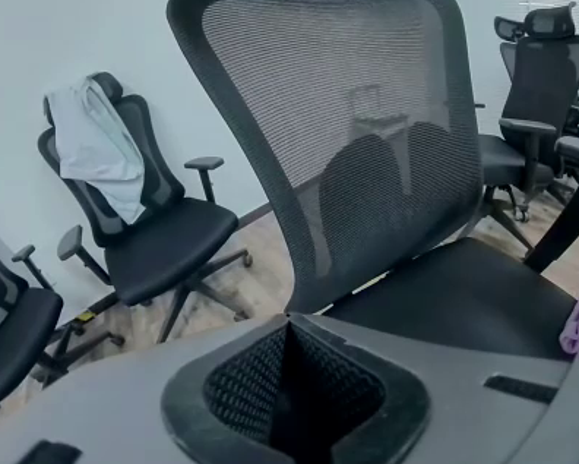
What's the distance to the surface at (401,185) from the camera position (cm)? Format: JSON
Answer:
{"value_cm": 32.9}
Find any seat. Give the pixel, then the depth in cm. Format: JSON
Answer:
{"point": [461, 297], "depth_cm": 37.6}
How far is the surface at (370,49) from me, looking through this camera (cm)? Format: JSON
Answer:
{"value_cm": 24.9}
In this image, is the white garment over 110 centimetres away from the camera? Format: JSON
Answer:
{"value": false}
